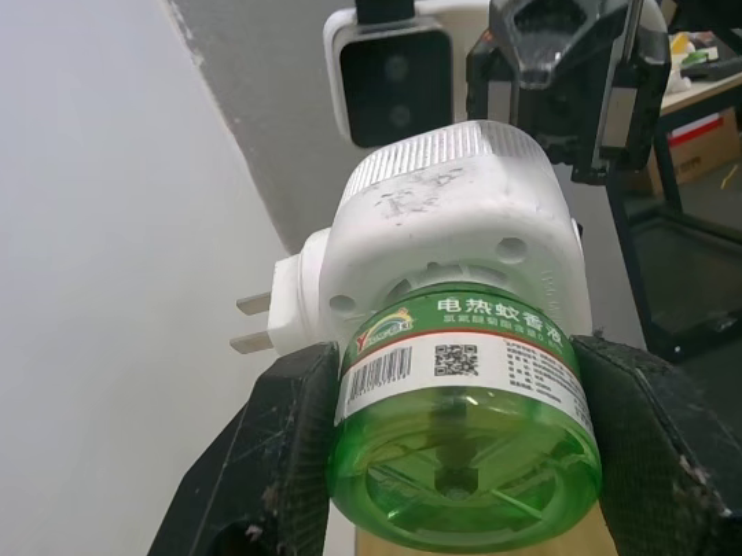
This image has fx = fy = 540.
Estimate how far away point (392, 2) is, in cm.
17.4
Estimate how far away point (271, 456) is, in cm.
6.4
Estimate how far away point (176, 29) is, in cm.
55.5
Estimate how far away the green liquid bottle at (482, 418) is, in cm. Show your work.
Physical size ≈ 3.6 cm
Opposite edges: (337, 418), (588, 418)
Size in the image = 588 - 337 = 251 px
Depth = focal length * physical size / size in the image = 540 * 3.6 / 251 = 7.7 cm
